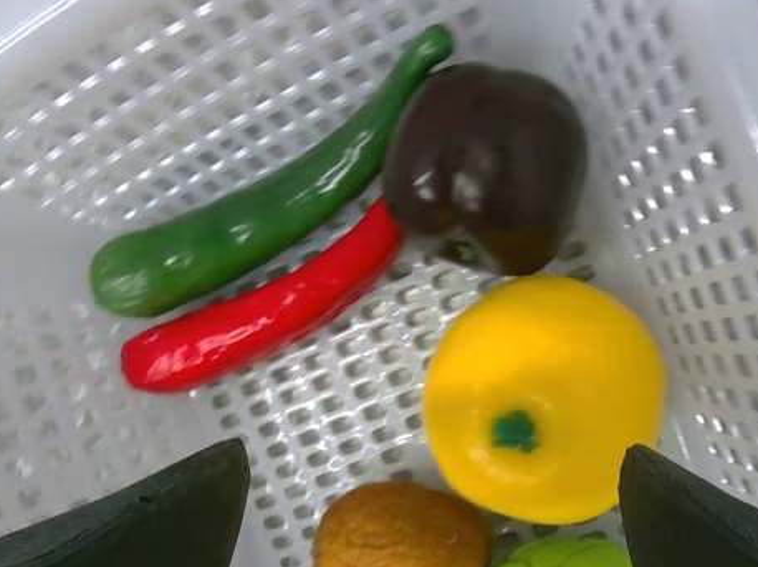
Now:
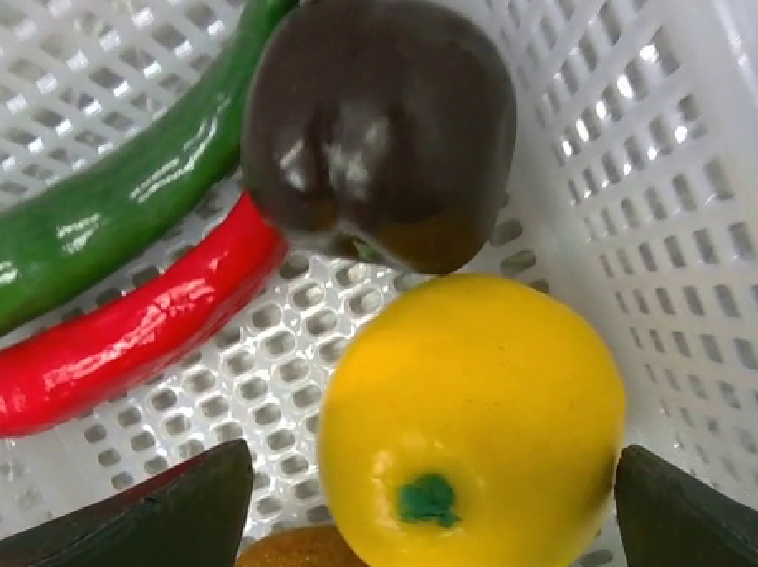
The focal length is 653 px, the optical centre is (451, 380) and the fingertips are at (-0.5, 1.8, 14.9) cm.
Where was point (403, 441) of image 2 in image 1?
[496, 385]
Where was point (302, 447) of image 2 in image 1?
[391, 418]
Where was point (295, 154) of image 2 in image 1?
[428, 176]
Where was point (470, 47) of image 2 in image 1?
[557, 105]
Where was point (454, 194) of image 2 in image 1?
[541, 209]
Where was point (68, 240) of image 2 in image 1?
[235, 236]
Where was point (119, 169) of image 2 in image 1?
[276, 186]
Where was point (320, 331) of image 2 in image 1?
[414, 325]
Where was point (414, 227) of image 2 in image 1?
[510, 233]
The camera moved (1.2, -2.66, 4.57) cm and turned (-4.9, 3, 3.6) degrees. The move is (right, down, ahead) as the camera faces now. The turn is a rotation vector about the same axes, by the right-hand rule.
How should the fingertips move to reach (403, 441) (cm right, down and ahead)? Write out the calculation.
Match in image 1: (496, 385)
Lens distortion: small
Without the rotation = (496, 385) rotated by (4.9, -3, -3.6) degrees = (460, 327)
Disparity in y = 327 − 441 = -114 px
Pixels from centre = 327 − 380 = -53 px
Depth = (focal length × move down − pixels from centre × move ahead) / disparity = (653 × (-2.66) − (-53) × 4.57) / (-114) = (-1736.98 − (-242.21)) / (-114) = -1494.77 / (-114) = 13.1 cm
Right of the camera = (x − centre x) × depth / focal length = (403 − 451) × 13.1 / 653 = -1.0 cm
Down from the camera = (y − centre y) × depth / focal length = (441 − 380) × 13.1 / 653 = 1.2 cm
Offset = (right, down, depth) − fingertips = (-1.0, 1.2, 13.1) − (-0.5, 1.8, 14.9) = (-0.5, -0.6, -1.8) cm
Between the fingers? maybe
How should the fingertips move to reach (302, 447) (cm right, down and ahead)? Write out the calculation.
Match in image 1: (391, 418)
Lens distortion: small
Without the rotation = (391, 418) rotated by (4.9, -3, -3.6) degrees = (357, 367)
Disparity in y = 367 − 447 = -80 px
Pixels from centre = 367 − 380 = -13 px
Depth = (focal length × move down − pixels from centre × move ahead) / disparity = (653 × (-2.66) − (-13) × 4.57) / (-80) = (-1736.98 − (-59.41)) / (-80) = -1677.57 / (-80) = 21.0 cm
Right of the camera = (x − centre x) × depth / focal length = (302 − 451) × 21.0 / 653 = -4.8 cm
Down from the camera = (y − centre y) × depth / focal length = (447 − 380) × 21.0 / 653 = 2.2 cm
Offset = (right, down, depth) − fingertips = (-4.8, 2.2, 21.0) − (-0.5, 1.8, 14.9) = (-4.3, 0.4, 6.1) cm
Between the fingers? no
